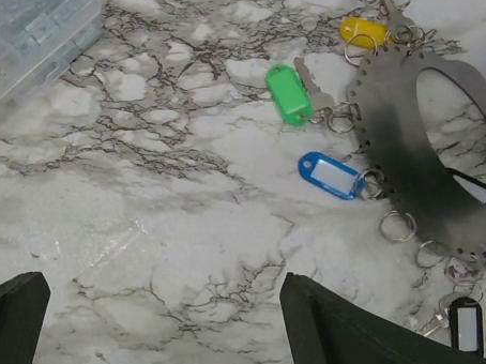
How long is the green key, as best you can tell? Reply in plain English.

It measures roughly 0.048 meters.

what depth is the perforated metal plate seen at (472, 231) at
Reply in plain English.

0.301 meters or so.

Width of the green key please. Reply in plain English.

I'd say 0.024 meters.

